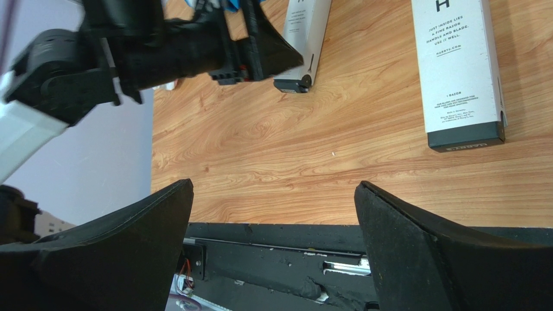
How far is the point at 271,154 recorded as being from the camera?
1.545 ft

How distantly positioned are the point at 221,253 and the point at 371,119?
0.387 metres

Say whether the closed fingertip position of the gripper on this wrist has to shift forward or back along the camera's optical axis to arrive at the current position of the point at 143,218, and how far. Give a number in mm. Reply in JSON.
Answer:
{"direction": "back", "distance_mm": 53}

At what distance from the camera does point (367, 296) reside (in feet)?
1.055

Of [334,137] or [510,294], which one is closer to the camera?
[510,294]

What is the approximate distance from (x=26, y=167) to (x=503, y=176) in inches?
38.39

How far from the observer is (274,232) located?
46.6cm

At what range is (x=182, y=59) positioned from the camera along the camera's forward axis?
0.976ft

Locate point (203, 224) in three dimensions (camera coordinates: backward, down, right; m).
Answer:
(-0.620, 0.156, -0.154)

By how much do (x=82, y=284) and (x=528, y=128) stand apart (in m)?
0.317

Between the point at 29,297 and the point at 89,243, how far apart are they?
0.015 meters

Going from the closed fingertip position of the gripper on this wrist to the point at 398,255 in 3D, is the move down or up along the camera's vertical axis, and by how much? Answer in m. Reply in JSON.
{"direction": "down", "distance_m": 0.018}

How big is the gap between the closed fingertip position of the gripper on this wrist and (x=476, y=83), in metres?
0.209

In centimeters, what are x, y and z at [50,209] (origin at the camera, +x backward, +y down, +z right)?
(-74.6, 14.9, -60.2)

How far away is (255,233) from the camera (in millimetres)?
500

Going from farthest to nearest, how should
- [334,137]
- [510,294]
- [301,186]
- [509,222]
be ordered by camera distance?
[301,186] → [334,137] → [509,222] → [510,294]

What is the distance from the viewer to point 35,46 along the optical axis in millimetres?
261

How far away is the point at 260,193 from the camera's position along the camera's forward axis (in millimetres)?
483

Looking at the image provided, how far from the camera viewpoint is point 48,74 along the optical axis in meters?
0.241

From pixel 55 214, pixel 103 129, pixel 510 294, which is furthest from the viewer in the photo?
pixel 103 129

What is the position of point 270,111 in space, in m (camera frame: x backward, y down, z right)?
(-0.483, -0.074, -0.005)

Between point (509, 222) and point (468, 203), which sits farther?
point (468, 203)

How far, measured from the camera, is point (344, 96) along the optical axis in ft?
1.229

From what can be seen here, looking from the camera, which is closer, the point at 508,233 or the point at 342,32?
the point at 508,233

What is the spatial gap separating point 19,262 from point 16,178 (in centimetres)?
89.6

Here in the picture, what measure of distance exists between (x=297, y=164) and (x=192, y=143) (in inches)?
13.92

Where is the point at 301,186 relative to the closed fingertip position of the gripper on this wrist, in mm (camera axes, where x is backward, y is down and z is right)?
(-266, 31, 43)
